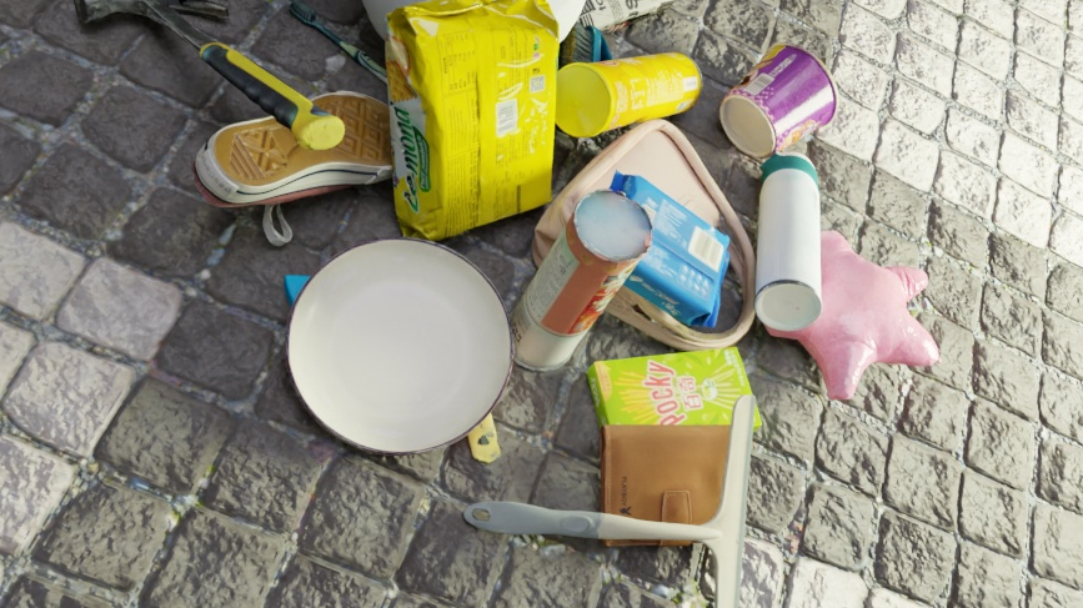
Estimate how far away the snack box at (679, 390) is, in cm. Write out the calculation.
Edges: (593, 399), (750, 384)
Physical size parallel to the image plane ≈ 15.0 cm
Size in pixels = √((750 − 593)² + (399 − 384)²) = 158 px
Focal length ≈ 1150 px
Depth = focal length × physical size / size in pixels = 1150 × 15.0 / 158 = 109.2 cm
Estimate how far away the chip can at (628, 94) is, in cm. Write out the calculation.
Edges: (556, 103), (701, 87)
Physical size parallel to the image plane ≈ 15.0 cm
Size in pixels = √((701 − 556)² + (103 − 87)²) = 146 px
Depth = focal length × physical size / size in pixels = 1150 × 15.0 / 146 = 118.2 cm
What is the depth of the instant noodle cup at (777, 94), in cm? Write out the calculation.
Edges: (821, 64), (736, 149)
Physical size parallel to the image plane ≈ 13.5 cm
Size in pixels = √((821 − 736)² + (149 − 64)²) = 120 px
Depth = focal length × physical size / size in pixels = 1150 × 13.5 / 120 = 129.4 cm
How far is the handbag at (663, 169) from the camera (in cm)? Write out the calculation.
Edges: (555, 195), (749, 329)
Physical size parallel to the image plane ≈ 23.7 cm
Size in pixels = √((749 − 555)² + (329 − 195)²) = 236 px
Depth = focal length × physical size / size in pixels = 1150 × 23.7 / 236 = 115.5 cm
